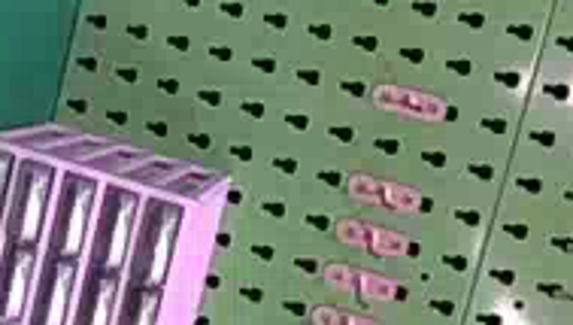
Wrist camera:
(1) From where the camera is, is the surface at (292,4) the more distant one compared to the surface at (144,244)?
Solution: Yes.
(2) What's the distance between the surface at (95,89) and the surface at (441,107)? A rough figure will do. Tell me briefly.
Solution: The distance from the surface at (95,89) to the surface at (441,107) is 38 centimeters.
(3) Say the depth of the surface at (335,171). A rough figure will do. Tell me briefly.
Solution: The camera is separated from the surface at (335,171) by 71 centimeters.
